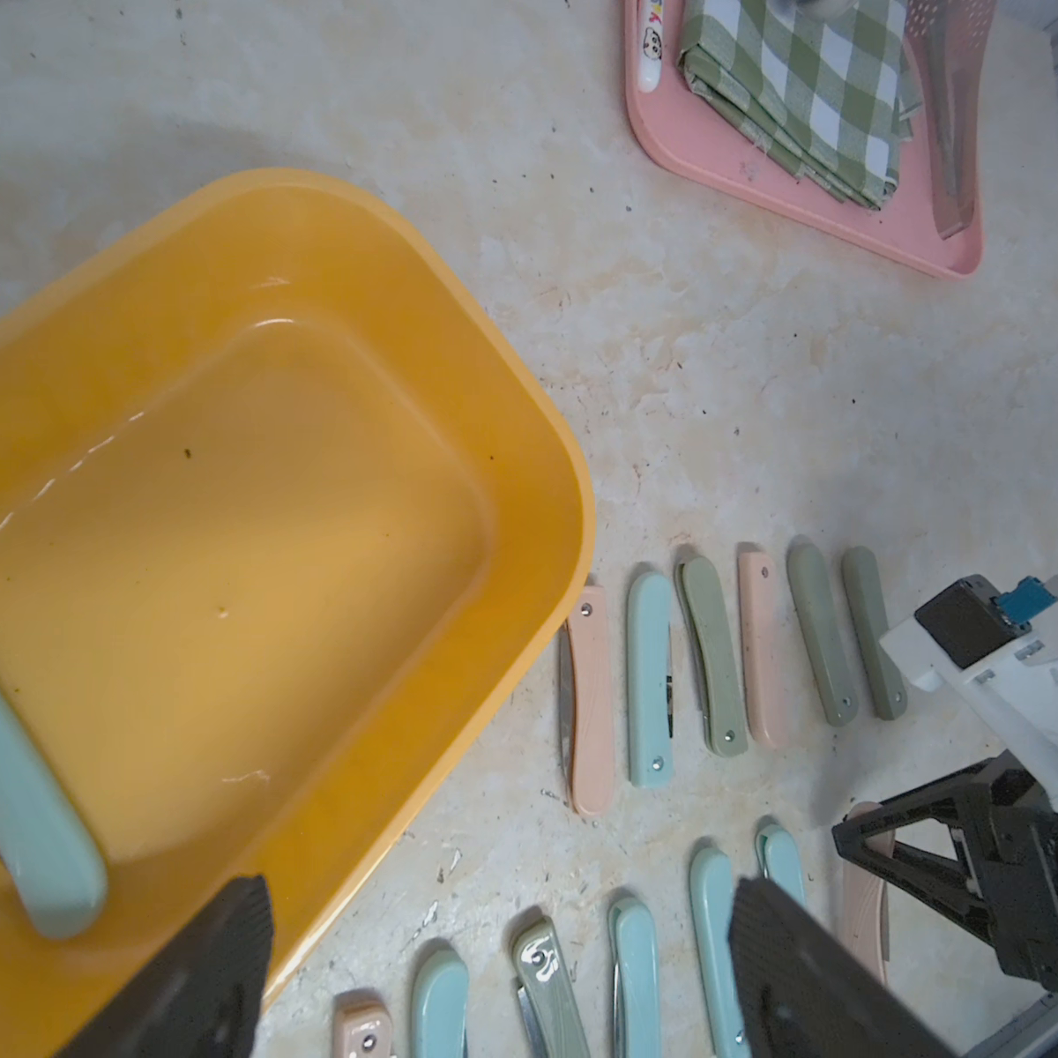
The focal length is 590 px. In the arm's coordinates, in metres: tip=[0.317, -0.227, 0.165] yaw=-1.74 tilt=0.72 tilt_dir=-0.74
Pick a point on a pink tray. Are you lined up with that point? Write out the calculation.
Pink tray: at (689, 141)
Going straight down, the gripper lands at: (314, 736)
Offset right in the picture ≈ 0.198 m
Offset up in the picture ≈ 0.295 m
Picture right, in the arm's axes = (cos(yaw), sin(yaw)) = (cos(-1.74), sin(-1.74)) = (-0.168, -0.986)
Picture up, in the arm's axes = (-sin(yaw), cos(yaw)) = (0.986, -0.168)
Move = offset right * picture right + offset up * picture up = 0.198 * (-0.168, -0.986) + 0.295 * (0.986, -0.168) = (0.258, -0.245) m
Target = tip + move = (0.317, -0.227) + (0.258, -0.245) = (0.575, -0.472) m
Distance to move = sqrt(0.258^2 + (-0.245)^2) = 0.356 m
Lined up (within 0.02 m)? 0.356 >= 0.02, so no
